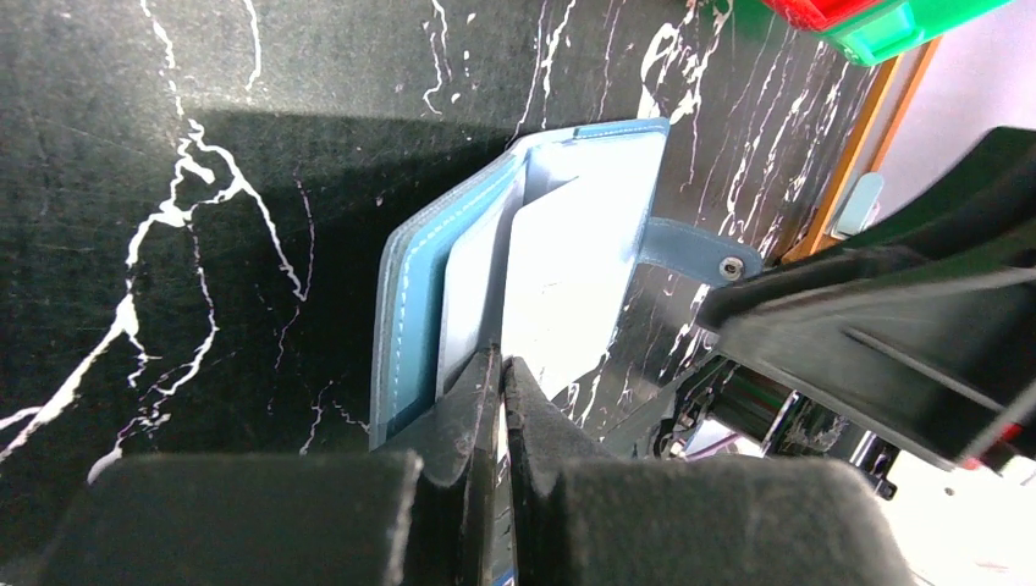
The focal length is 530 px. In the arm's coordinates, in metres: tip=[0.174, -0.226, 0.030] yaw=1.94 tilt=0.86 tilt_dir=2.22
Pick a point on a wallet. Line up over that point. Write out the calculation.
Wallet: at (508, 263)
Spot straight below the gripper: (454, 331)
Offset right in the picture: about 0.006 m
Offset up in the picture: about 0.029 m
Picture right, in the arm's axes = (cos(yaw), sin(yaw)) = (cos(1.94), sin(1.94)) = (-0.361, 0.933)
Picture up, in the arm's axes = (-sin(yaw), cos(yaw)) = (-0.933, -0.361)
Move = offset right * picture right + offset up * picture up = 0.006 * (-0.361, 0.933) + 0.029 * (-0.933, -0.361) = (-0.029, -0.005) m
Goal = tip + move = (0.174, -0.226) + (-0.029, -0.005) = (0.145, -0.231) m
Distance to move = sqrt((-0.029)^2 + (-0.005)^2) = 0.029 m
Lined up already (within 0.02 m)? 0.029 >= 0.02, so no
